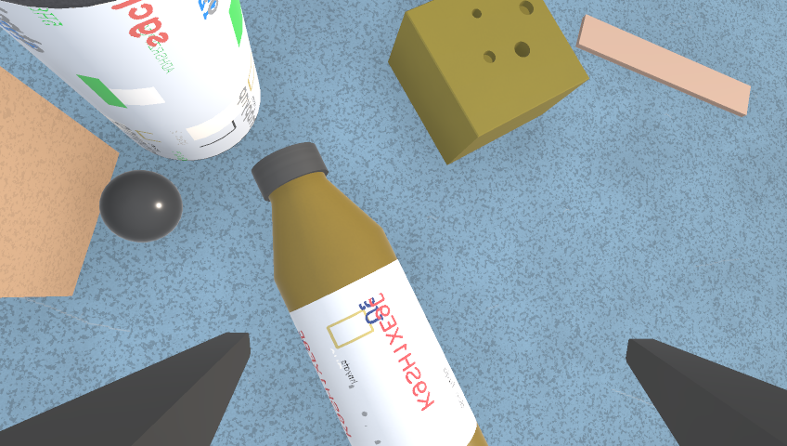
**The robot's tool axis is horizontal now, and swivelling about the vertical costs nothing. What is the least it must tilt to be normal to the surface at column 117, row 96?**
0°

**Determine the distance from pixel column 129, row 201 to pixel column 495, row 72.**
0.162m

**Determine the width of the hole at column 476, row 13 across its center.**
0.005m

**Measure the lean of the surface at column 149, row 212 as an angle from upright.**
55°

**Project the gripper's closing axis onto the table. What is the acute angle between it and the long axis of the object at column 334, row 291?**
63°

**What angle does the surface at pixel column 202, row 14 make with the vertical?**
0°

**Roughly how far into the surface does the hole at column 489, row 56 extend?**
0.004m

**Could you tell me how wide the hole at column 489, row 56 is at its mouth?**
0.006m

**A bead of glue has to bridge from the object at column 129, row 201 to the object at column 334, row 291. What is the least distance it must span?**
0.032m

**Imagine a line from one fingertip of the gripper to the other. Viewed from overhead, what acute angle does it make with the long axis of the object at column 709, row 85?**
16°

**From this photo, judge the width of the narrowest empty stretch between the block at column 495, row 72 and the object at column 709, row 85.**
0.043m

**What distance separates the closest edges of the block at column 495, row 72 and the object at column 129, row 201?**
0.122m

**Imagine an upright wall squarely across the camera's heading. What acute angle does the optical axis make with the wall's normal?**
76°

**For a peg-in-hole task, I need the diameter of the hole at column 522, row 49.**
0.008m

